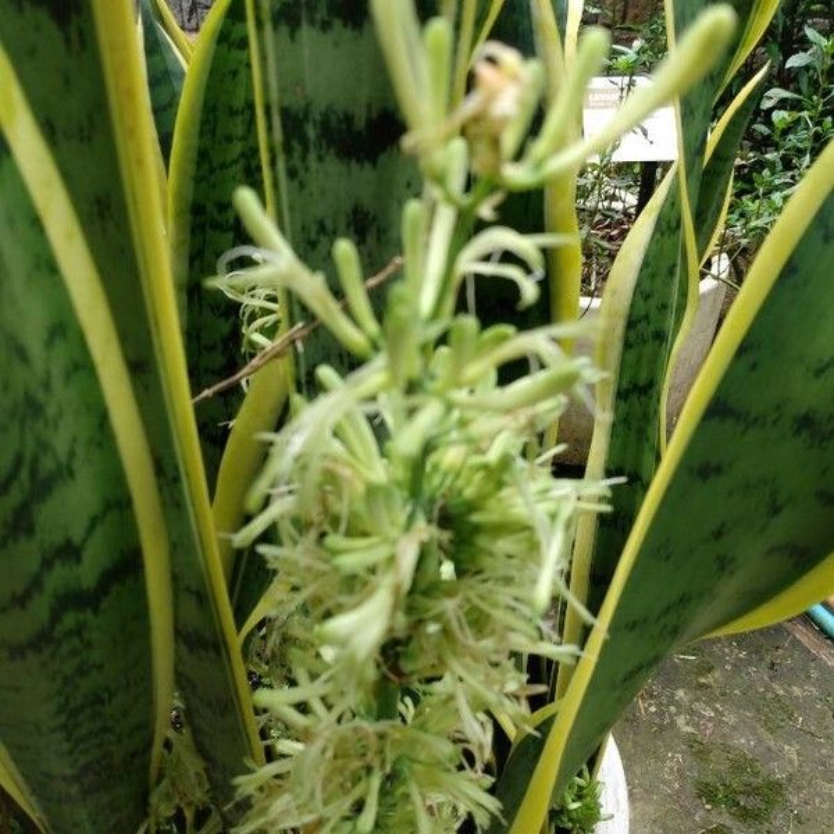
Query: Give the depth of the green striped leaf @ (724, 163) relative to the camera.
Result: The depth is 107.4 centimeters.
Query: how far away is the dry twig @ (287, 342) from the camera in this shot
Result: Around 80.6 centimeters.
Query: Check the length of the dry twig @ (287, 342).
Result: It measures roughly 13.3 centimeters.
